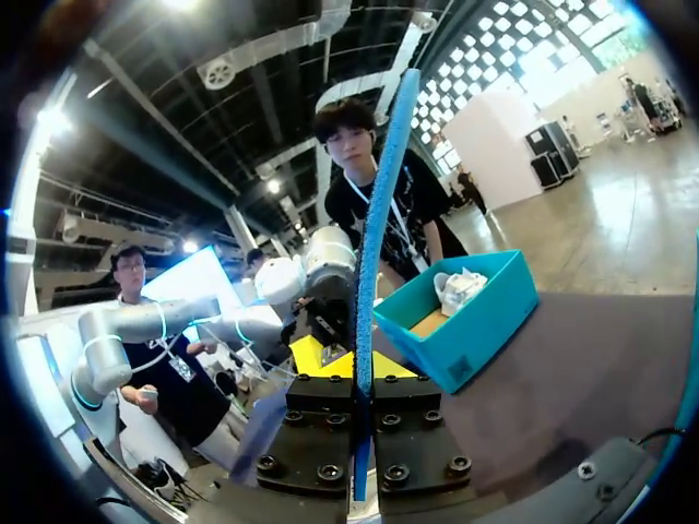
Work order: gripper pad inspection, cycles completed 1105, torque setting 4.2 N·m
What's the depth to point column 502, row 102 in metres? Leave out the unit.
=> 3.65
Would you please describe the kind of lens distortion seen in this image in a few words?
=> Strong fisheye distortion with dark corners
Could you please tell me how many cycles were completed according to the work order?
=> The work order lists 1105 cycles completed.
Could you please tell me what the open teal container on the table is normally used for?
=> Holding or storing items
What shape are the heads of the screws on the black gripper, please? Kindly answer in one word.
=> Round
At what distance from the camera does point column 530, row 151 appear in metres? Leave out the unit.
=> 3.77
